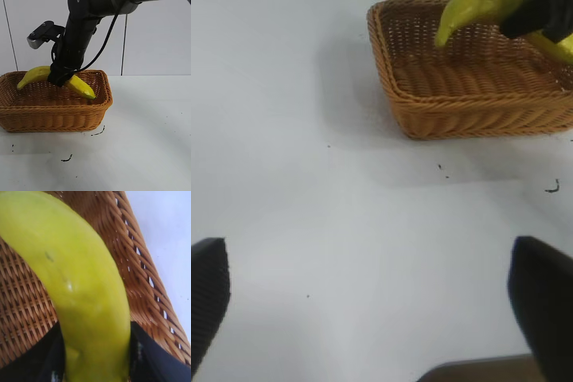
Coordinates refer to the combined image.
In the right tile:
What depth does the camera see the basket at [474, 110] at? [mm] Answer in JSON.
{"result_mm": 337}
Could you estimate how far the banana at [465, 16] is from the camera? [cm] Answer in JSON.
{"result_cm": 35.0}
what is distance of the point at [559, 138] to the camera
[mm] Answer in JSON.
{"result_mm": 410}
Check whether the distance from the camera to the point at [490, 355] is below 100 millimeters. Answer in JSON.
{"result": false}
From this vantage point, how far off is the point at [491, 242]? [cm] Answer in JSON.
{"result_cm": 33.6}
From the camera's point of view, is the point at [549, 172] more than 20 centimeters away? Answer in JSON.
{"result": true}
